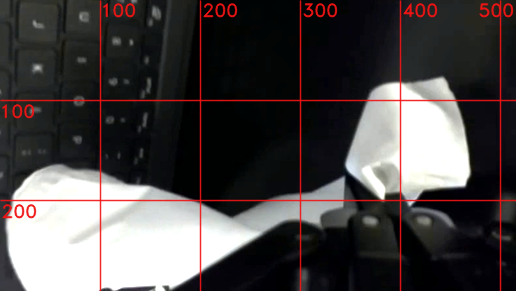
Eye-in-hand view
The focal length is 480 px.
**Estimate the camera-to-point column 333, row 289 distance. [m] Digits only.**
0.123

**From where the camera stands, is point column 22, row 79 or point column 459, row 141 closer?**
point column 459, row 141

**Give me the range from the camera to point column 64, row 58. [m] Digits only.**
0.214

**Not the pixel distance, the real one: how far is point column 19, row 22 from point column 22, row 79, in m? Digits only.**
0.024

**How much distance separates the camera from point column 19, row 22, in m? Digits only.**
0.200

